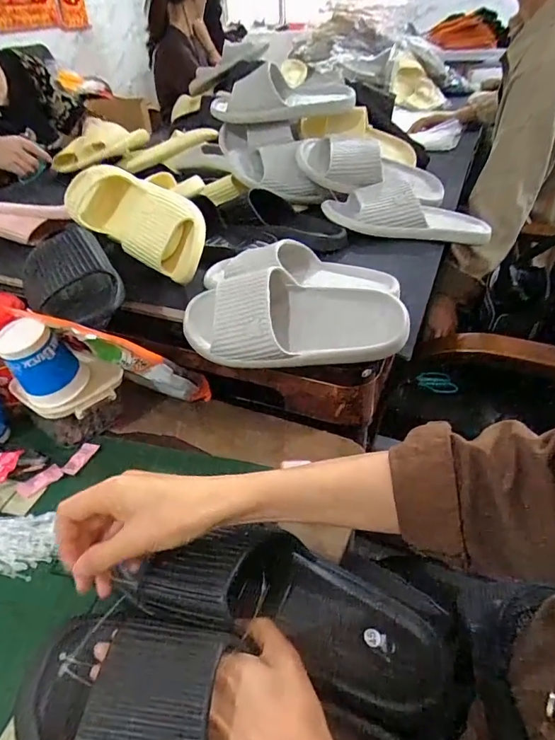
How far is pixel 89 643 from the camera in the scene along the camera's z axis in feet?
1.079

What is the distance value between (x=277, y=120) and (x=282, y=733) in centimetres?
89.2

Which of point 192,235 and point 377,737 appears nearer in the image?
point 377,737

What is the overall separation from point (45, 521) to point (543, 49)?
120.9 centimetres

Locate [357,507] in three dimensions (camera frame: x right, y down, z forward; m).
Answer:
(0.061, 0.104, 0.341)

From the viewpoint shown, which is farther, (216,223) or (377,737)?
(216,223)

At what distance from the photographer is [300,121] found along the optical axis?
83.3cm

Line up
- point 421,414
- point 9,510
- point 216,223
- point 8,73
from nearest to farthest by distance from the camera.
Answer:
point 9,510 < point 216,223 < point 421,414 < point 8,73

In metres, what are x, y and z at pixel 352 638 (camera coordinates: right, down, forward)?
(0.059, 0.212, 0.356)

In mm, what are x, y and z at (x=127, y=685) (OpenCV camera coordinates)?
(-105, 220, 315)

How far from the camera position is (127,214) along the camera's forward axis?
672mm

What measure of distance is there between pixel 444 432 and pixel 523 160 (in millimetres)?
1085

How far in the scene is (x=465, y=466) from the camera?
0.329 metres

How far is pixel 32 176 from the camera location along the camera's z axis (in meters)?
1.055

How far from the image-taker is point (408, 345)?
52.9 cm

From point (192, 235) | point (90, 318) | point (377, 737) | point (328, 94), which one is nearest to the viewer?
point (377, 737)

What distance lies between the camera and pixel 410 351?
524mm

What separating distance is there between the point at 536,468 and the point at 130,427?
1.480ft

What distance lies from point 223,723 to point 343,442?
0.322 meters

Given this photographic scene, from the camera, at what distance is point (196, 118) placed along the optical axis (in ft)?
4.367

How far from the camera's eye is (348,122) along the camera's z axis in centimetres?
87.3

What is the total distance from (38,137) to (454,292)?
1.228 metres

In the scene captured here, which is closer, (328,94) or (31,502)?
(31,502)
